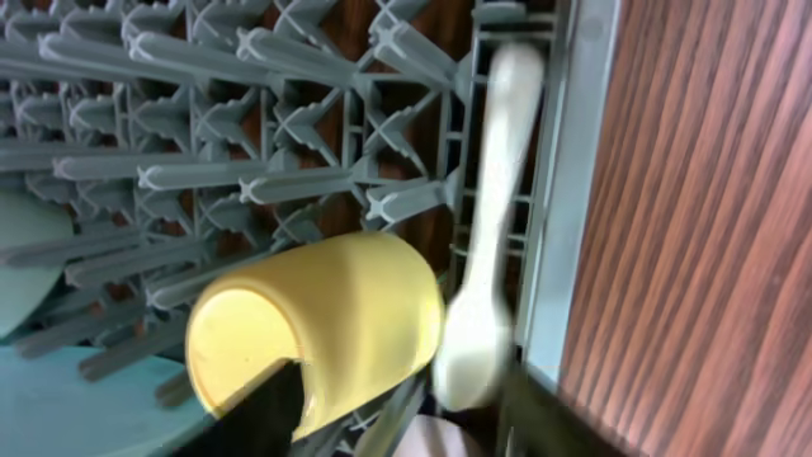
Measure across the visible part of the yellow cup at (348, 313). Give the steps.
Actual size ≈ 9.6 cm
Edge pixels: (196, 390), (432, 272)
Size in pixels = sqrt((432 - 196)^2 + (390 - 272)^2) = 264 px
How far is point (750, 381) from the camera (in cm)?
19.4
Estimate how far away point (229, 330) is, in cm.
12.9
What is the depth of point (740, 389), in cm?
19.6
